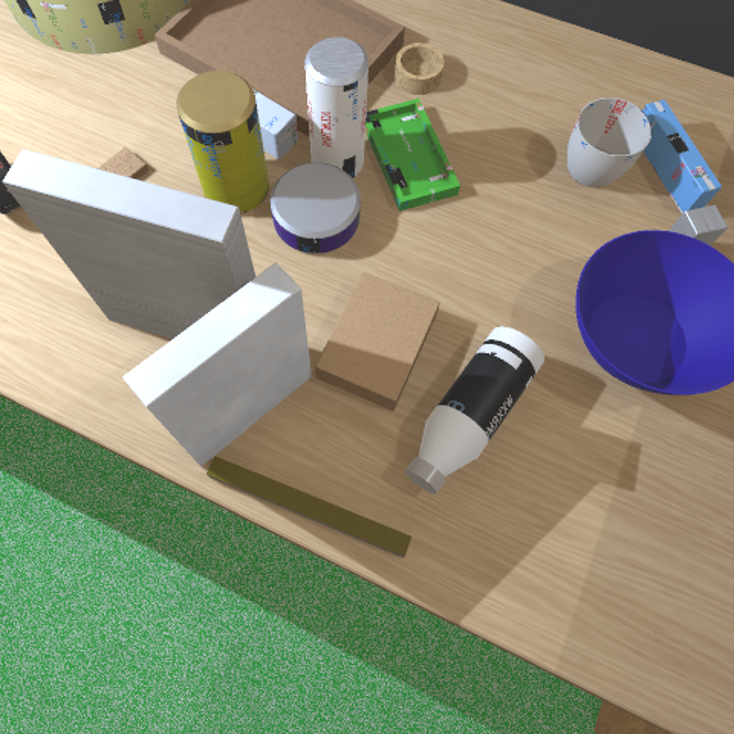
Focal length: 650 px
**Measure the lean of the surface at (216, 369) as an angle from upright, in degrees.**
0

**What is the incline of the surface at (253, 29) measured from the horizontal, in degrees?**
0

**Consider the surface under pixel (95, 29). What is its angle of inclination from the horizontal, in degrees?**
88

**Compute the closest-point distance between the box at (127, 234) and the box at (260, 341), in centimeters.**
1.2

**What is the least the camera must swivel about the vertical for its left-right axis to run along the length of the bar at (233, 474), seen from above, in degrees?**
21

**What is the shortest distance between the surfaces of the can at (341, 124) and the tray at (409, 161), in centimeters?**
1.3

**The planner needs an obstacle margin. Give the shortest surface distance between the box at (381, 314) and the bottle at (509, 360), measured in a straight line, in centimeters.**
2.9

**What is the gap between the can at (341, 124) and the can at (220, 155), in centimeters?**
4.6

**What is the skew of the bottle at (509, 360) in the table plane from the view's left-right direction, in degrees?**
54

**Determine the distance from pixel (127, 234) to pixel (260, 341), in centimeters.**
11.1

